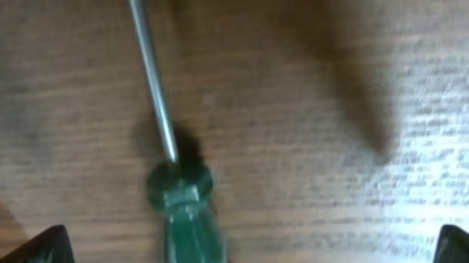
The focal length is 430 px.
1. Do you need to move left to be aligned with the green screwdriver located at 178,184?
yes
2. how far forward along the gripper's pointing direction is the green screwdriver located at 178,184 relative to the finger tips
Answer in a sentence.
Projected onto the approach axis, the distance from the fingertips to the green screwdriver located at 178,184 comes to 1.3 cm.
